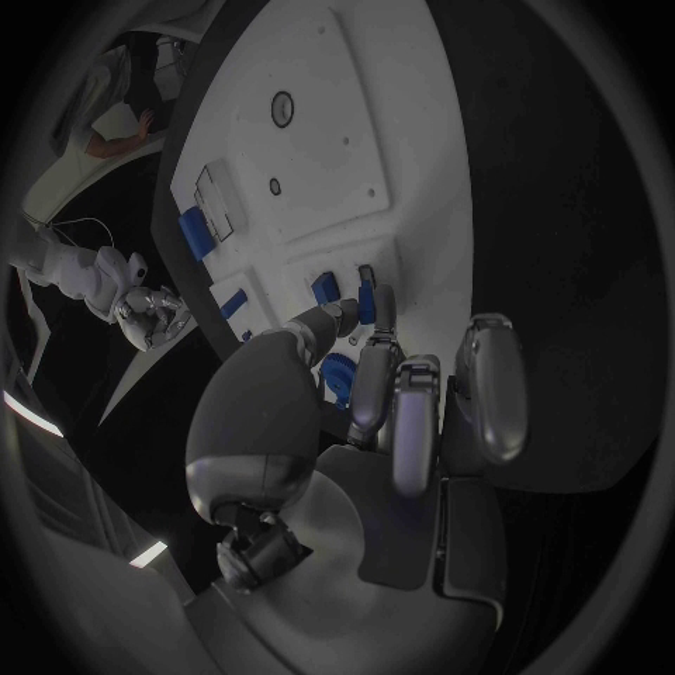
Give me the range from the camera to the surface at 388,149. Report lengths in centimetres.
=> 9.3 centimetres
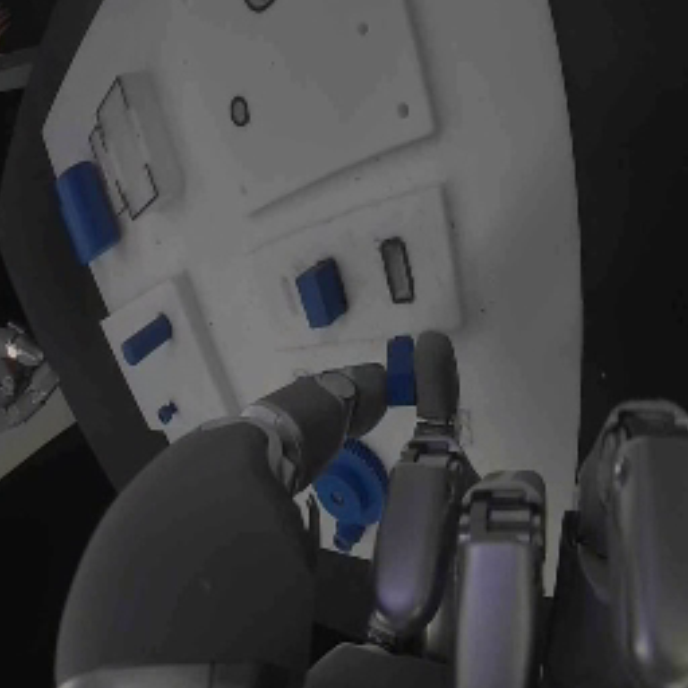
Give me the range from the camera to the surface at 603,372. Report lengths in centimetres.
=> 14.1 centimetres
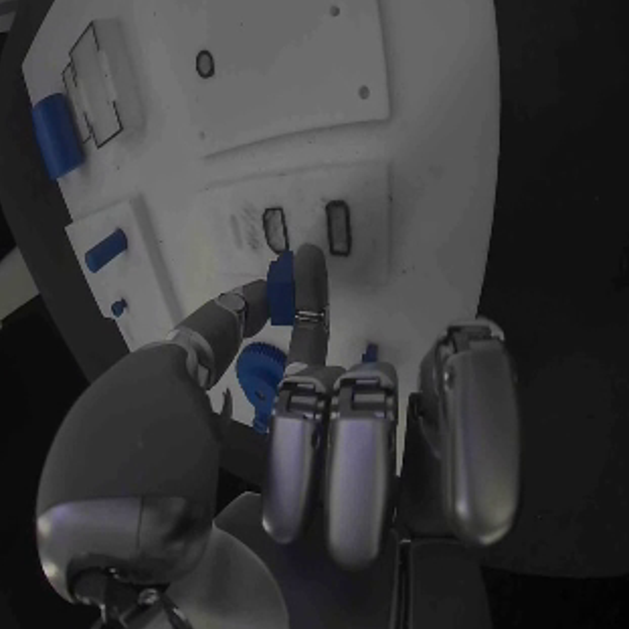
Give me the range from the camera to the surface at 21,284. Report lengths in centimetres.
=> 84.4 centimetres
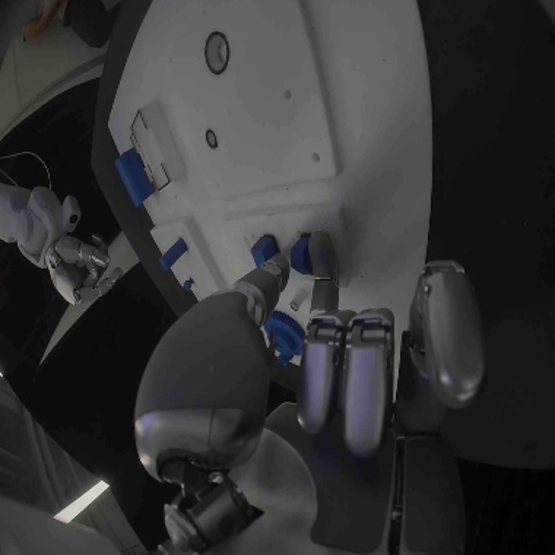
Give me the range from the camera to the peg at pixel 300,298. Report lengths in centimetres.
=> 18.0 centimetres
